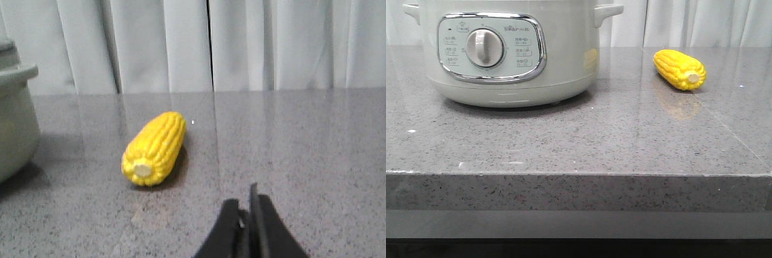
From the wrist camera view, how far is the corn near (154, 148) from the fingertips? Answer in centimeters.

~28.1 centimeters

